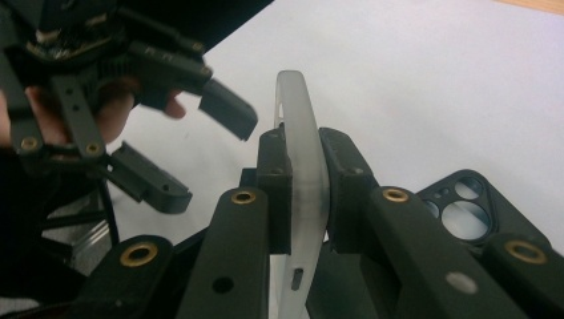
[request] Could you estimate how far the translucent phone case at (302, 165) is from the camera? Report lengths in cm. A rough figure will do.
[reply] ~9 cm
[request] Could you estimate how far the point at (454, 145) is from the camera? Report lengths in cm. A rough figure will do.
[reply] ~25 cm
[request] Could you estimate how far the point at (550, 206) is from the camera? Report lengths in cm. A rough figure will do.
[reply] ~20 cm
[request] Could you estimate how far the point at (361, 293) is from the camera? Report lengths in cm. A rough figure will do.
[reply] ~20 cm
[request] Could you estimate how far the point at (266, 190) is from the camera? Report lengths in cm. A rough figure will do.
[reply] ~8 cm
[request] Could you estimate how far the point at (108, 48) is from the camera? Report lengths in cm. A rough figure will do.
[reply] ~16 cm
